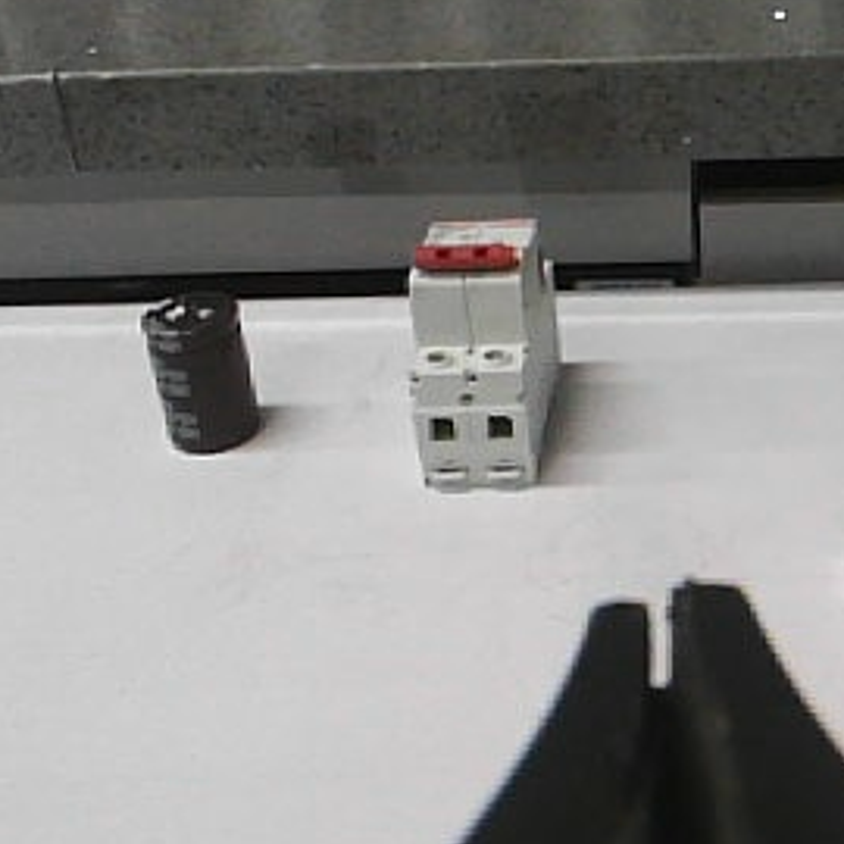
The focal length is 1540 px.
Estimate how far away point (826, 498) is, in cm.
46.6
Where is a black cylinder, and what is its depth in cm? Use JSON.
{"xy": [189, 329], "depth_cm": 48.7}
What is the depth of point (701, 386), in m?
0.528
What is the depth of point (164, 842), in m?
0.355
